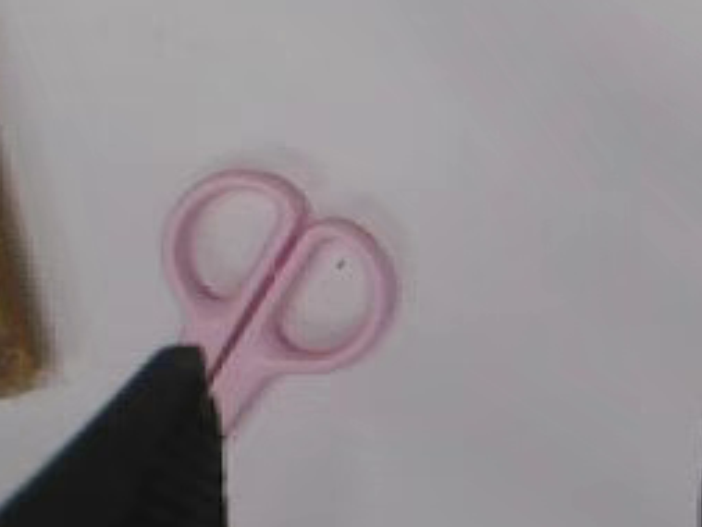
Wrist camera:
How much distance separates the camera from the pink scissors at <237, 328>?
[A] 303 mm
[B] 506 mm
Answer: [A] 303 mm
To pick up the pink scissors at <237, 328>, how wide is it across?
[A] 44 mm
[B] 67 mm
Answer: [A] 44 mm
